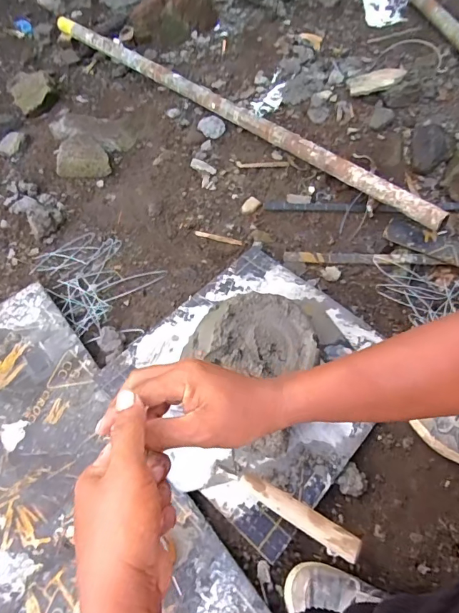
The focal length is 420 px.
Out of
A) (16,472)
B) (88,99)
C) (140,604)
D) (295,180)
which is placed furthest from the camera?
(88,99)

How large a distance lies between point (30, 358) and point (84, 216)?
14.97 inches

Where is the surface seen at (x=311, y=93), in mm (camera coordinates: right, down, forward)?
(249, -636, 1235)

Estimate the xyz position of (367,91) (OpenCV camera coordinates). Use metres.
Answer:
(0.415, -0.640, 1.217)

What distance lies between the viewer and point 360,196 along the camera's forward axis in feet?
3.433

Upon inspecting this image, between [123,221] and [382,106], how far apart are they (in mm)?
814

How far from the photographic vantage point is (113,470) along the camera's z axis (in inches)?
11.85

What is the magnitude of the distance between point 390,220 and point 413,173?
19.9 centimetres

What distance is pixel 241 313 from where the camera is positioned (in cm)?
71.9

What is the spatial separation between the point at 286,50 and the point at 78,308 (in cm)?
103.9

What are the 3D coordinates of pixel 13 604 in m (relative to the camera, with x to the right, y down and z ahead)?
(-0.313, 0.435, 0.659)

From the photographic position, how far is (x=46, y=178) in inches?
43.27

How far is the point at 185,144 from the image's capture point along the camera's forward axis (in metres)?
1.167

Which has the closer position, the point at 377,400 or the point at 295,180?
the point at 377,400

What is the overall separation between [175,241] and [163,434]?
71.9cm

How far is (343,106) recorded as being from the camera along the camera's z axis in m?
1.214

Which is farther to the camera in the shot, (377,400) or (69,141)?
(69,141)

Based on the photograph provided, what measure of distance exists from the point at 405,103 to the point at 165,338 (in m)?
0.993

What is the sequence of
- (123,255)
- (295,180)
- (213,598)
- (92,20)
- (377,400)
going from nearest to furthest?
(377,400), (213,598), (123,255), (295,180), (92,20)

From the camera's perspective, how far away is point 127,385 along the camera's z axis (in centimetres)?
37.8

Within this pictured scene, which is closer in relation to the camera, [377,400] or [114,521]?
[114,521]

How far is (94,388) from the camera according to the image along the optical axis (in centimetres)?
79.3

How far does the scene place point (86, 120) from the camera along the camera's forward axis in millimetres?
1182
